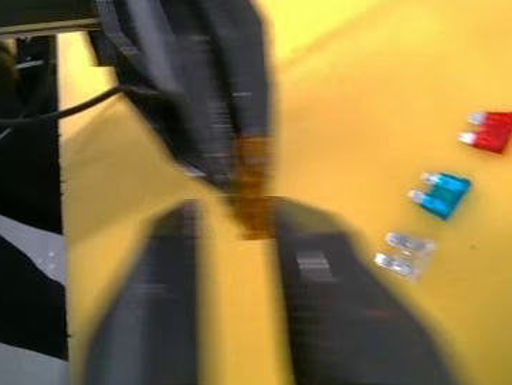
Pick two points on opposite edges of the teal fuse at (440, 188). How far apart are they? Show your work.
Physical size: about 1.7 cm
Edge pixels: (427, 209), (450, 175)
Size in pixels = sqrt((450 - 427)^2 + (209 - 175)^2) = 41 px
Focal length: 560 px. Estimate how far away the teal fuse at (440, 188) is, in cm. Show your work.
Depth = focal length * physical size / size in pixels = 560 * 1.7 / 41 = 23.2 cm
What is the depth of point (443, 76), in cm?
25.5
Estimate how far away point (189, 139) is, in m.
0.11
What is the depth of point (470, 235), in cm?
20.9
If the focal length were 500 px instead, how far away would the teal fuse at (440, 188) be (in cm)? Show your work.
Depth = focal length * physical size / size in pixels = 500 * 1.7 / 41 = 20.7 cm
